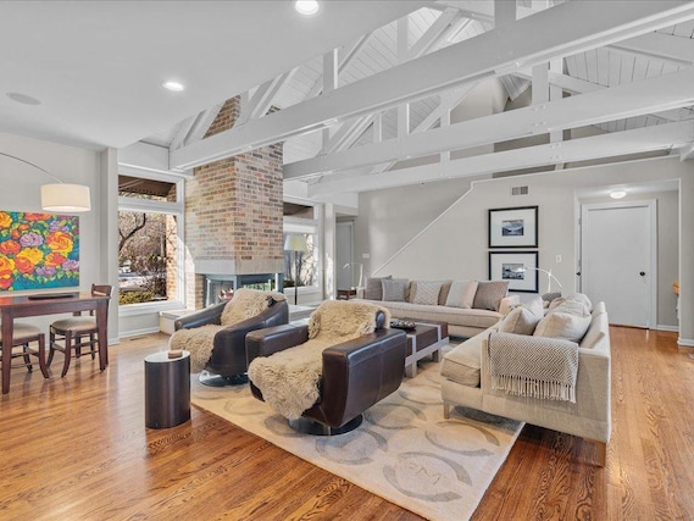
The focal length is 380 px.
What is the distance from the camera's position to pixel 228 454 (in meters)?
2.30

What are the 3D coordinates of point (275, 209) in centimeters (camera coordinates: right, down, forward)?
(-121, -85, 626)

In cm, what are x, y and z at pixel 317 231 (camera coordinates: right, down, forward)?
(-68, -67, 861)

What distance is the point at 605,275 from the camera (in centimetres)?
651

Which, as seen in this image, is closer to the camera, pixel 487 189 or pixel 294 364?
pixel 294 364

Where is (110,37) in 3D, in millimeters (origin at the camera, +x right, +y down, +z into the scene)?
(-1610, -1516, 2531)

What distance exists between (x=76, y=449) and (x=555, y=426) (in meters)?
3.00

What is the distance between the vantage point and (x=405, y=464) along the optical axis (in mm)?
2178

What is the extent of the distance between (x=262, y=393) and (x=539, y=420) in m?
1.79

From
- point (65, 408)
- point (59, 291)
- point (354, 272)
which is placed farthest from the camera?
point (354, 272)

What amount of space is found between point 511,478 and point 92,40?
3.83 m

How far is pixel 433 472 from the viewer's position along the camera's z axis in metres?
2.09

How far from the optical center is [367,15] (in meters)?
2.36

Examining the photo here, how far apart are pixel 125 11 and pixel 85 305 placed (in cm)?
287

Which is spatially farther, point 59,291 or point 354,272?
point 354,272

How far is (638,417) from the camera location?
2860 millimetres

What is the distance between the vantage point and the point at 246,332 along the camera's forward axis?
11.0ft

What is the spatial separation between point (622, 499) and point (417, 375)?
1.99m

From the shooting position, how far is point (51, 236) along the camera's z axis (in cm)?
455

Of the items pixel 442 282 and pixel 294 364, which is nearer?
pixel 294 364

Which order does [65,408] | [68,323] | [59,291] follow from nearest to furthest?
[65,408]
[68,323]
[59,291]

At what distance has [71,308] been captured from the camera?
373 centimetres

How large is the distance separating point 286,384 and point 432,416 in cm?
117
